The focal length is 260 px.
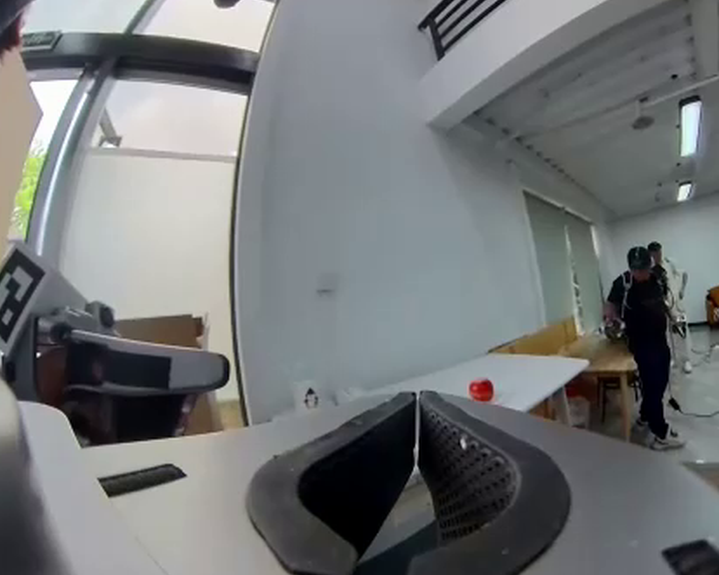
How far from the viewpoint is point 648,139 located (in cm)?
153.4

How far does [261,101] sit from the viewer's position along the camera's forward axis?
1.129 m

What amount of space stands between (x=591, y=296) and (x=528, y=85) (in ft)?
12.752

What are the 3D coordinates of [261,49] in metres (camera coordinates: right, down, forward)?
(-0.651, -1.363, 1.206)

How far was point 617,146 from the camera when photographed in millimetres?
1835

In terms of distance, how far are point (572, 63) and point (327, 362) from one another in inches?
98.14

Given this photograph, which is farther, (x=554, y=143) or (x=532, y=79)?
(x=554, y=143)

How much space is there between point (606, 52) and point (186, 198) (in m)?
2.805

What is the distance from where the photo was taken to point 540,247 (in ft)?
8.858

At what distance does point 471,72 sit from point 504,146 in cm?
99.6

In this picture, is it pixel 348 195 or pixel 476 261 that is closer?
pixel 348 195

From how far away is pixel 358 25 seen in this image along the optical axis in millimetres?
1467

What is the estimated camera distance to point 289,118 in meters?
1.190

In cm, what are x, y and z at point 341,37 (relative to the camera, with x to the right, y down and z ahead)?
(-21.3, -169.4, 138.5)

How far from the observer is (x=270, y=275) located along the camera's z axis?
1102 mm

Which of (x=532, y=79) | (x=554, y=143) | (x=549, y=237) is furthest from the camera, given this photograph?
(x=549, y=237)

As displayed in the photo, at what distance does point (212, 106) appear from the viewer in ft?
4.329

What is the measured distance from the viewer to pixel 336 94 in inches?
52.15

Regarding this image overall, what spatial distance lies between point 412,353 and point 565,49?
1924 mm

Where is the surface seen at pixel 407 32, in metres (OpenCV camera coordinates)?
(0.310, -2.280, 1.723)

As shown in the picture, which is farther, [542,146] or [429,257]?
[542,146]

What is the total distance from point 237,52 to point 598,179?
447.1 centimetres

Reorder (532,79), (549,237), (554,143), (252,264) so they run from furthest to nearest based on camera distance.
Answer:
(549,237) > (554,143) > (532,79) > (252,264)
